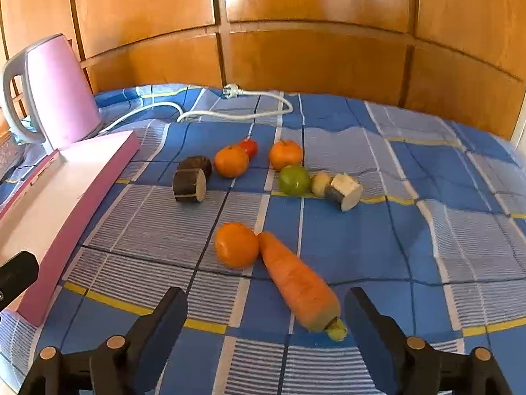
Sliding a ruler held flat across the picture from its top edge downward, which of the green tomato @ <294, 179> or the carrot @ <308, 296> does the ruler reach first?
the green tomato
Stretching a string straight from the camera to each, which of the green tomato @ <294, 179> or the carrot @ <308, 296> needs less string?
the carrot
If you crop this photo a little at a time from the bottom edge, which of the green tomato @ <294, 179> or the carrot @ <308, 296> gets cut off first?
the carrot
